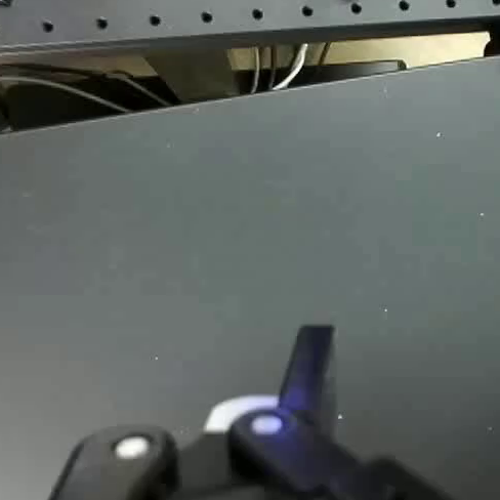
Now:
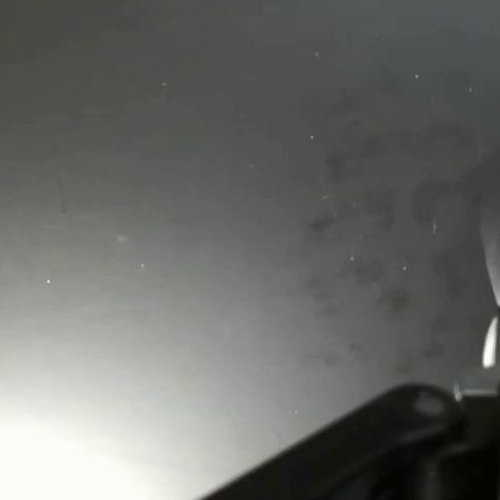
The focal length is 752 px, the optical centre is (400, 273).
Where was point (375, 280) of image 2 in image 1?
out of view
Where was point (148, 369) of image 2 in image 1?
out of view
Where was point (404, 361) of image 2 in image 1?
out of view
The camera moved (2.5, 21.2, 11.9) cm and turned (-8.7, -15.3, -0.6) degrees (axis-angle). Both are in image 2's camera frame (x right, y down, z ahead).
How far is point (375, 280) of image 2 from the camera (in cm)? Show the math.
Same point in image 1: out of view, so can't triangulate
Estimated depth ≈ 42.9 cm
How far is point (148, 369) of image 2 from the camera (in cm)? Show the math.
Same point in image 1: out of view, so can't triangulate
Estimated depth ≈ 45.8 cm
